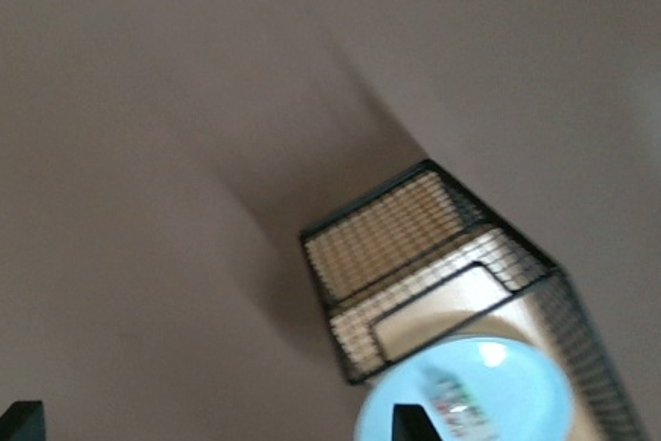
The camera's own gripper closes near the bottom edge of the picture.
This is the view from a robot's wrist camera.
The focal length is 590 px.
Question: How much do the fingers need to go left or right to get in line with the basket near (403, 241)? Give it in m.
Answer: 0.138 right

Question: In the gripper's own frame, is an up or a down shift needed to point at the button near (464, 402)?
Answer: down

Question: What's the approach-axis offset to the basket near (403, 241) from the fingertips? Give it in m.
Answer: 0.348

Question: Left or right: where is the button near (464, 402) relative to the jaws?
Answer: right

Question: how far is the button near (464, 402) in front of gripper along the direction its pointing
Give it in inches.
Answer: 13.4

